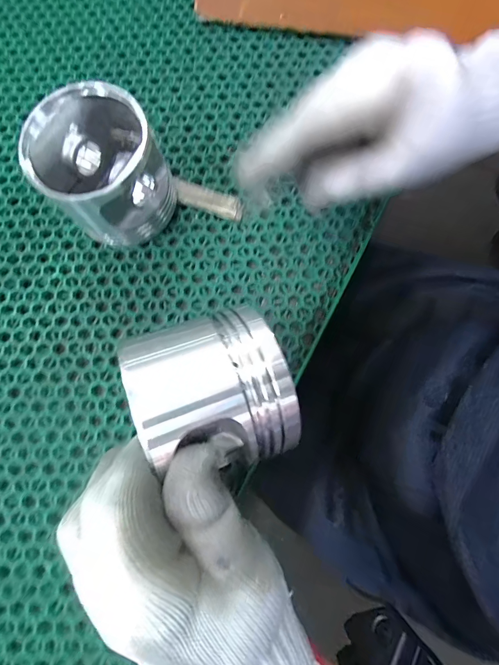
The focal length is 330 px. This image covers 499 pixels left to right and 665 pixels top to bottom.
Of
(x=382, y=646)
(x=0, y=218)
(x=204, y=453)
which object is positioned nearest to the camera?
(x=204, y=453)

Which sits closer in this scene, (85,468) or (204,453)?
(204,453)

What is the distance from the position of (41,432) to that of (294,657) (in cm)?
19.8

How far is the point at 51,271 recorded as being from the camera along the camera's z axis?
0.826ft

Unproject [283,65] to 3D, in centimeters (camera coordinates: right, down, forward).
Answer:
(3.0, -23.4, 28.8)

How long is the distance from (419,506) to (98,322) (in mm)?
296

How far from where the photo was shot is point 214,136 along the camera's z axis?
0.274 metres

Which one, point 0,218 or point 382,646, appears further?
point 0,218

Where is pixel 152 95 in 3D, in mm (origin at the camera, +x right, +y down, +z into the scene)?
(-84, -204, 283)

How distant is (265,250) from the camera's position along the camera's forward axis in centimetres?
25.4

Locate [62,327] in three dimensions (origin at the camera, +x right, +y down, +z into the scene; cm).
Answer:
(-13.8, -0.4, 24.3)

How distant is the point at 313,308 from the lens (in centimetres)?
24.3

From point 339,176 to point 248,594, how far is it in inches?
7.62

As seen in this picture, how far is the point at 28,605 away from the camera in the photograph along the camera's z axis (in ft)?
0.671

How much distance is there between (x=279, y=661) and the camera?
0.128 metres

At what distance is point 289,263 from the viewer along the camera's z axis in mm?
252

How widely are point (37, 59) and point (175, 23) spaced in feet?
0.421

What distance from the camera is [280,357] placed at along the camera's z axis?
0.141m

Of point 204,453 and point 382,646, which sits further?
point 382,646

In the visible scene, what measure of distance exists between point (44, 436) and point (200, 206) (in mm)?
203

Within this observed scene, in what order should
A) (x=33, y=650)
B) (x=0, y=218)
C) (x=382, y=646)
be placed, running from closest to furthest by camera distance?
(x=382, y=646), (x=33, y=650), (x=0, y=218)

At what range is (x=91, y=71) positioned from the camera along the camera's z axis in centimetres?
29.1

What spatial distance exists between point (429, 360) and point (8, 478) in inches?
13.99
